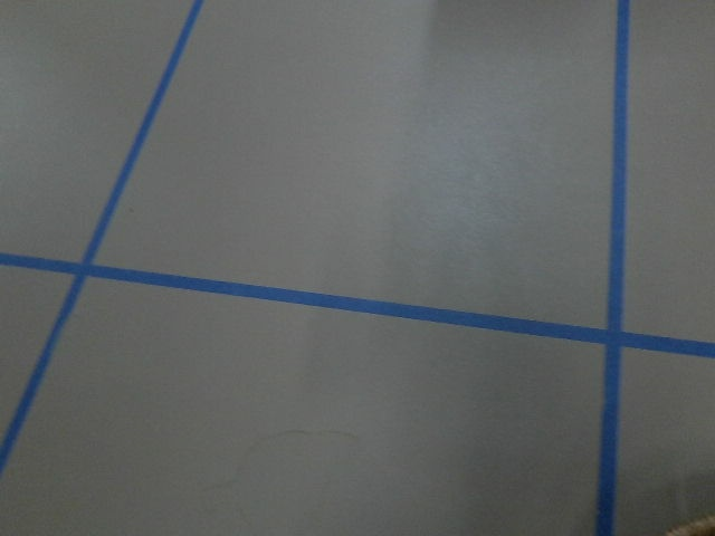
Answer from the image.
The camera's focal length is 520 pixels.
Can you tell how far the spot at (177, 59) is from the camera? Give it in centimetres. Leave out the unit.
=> 46.7
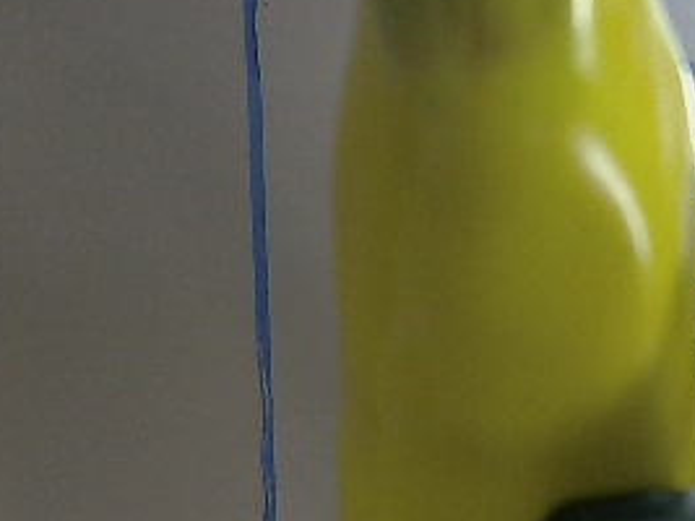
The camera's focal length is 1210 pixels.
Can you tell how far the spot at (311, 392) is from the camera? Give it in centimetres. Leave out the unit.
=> 61.1
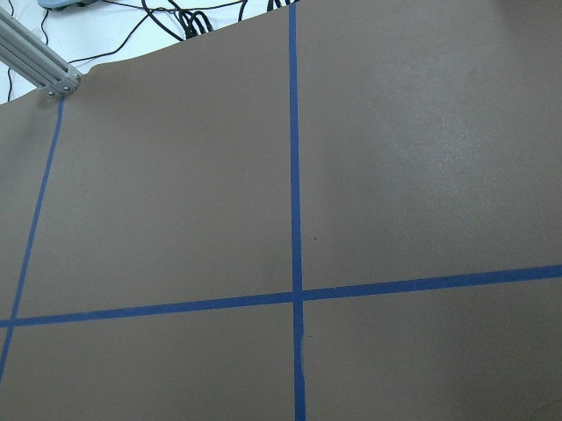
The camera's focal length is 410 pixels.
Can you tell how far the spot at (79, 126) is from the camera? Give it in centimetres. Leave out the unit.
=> 62.6
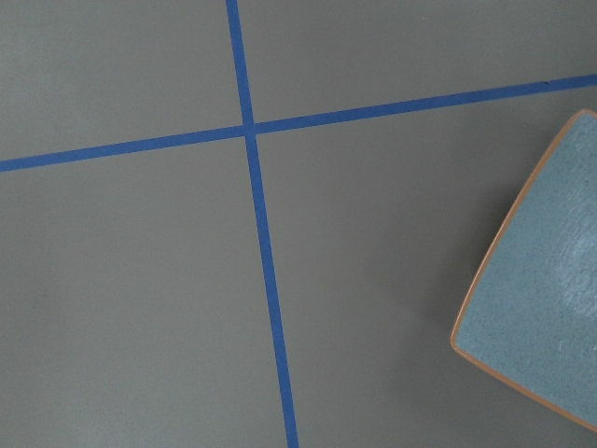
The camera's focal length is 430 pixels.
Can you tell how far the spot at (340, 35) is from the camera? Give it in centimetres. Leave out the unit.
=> 39.0
